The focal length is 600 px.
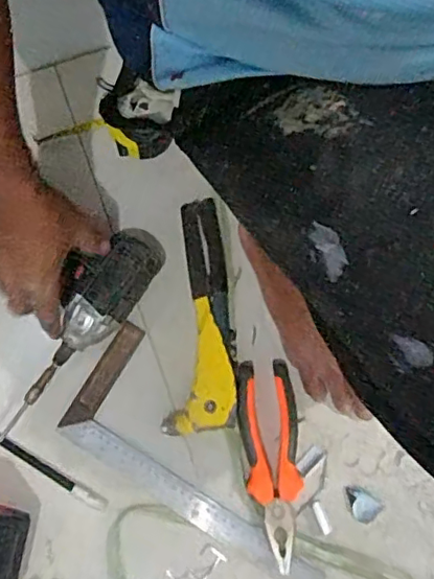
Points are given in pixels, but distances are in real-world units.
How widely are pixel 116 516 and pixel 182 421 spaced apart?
11.6 centimetres

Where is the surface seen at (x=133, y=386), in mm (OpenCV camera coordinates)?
(-90, 103, 653)

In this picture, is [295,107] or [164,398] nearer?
[295,107]

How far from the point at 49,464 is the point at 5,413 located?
74 mm

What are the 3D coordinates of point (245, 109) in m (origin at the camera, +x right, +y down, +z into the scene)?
(0.016, -0.104, 0.342)

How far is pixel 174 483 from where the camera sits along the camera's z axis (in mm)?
632

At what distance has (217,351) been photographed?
2.110ft

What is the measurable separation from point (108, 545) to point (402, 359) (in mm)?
426

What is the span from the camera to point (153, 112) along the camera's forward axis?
15.10 inches

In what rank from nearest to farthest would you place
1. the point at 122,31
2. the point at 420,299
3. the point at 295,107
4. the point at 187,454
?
the point at 420,299
the point at 295,107
the point at 122,31
the point at 187,454

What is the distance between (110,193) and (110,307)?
0.16 m

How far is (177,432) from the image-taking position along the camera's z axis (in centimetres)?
62.3

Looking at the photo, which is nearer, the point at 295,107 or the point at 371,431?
the point at 295,107

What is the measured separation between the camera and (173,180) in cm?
69.8

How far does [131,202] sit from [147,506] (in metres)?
0.33

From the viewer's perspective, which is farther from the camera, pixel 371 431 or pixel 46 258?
pixel 371 431

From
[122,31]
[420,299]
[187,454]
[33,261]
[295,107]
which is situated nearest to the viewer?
[420,299]

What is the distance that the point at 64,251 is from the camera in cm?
54.4

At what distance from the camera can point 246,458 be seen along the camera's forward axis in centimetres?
63.2

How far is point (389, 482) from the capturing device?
2.124ft

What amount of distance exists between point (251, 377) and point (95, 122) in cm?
35.3

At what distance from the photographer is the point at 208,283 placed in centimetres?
67.1

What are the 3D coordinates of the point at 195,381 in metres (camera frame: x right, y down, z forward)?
(-0.024, 0.096, 0.640)
